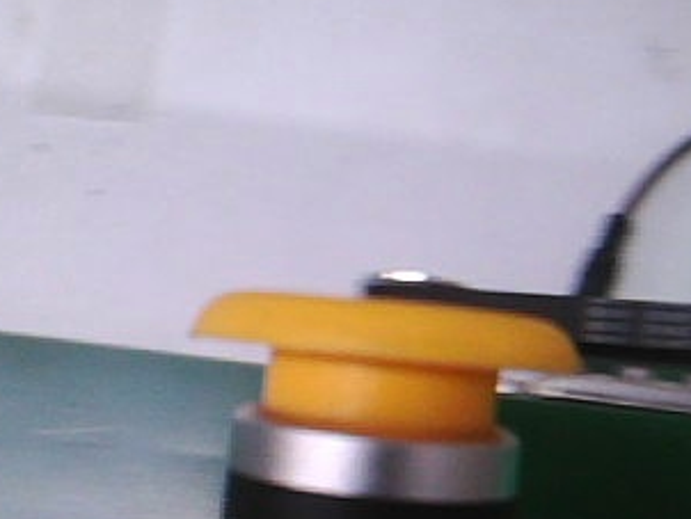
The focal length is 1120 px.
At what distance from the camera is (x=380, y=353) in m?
0.094

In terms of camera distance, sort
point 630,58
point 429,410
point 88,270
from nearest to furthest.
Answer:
point 429,410 < point 88,270 < point 630,58

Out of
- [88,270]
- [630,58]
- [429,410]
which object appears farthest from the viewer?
[630,58]

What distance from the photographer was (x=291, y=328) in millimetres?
97

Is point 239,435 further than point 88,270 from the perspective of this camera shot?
No

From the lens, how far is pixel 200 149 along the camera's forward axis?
298 mm

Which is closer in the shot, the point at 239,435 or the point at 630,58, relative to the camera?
the point at 239,435

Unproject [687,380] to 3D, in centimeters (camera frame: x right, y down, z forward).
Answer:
(6.9, 2.4, 22.4)

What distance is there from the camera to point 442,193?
0.976 feet

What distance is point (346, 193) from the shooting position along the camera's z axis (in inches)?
11.68

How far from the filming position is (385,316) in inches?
3.73

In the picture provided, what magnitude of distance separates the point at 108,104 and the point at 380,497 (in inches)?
8.90

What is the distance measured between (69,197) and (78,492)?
10.4 cm

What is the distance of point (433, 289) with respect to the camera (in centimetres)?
24.6

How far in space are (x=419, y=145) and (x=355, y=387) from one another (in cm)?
21.0

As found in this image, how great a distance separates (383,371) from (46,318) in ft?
0.669

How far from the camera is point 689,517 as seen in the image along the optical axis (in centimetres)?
21.2

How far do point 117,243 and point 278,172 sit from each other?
45 mm

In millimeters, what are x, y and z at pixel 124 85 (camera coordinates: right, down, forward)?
(-58, -45, 302)

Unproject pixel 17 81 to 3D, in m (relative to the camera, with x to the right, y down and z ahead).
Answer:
(-0.086, -0.046, 0.301)

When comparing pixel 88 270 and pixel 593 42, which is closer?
pixel 88 270

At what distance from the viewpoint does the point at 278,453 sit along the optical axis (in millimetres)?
96

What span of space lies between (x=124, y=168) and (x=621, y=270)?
13.2cm
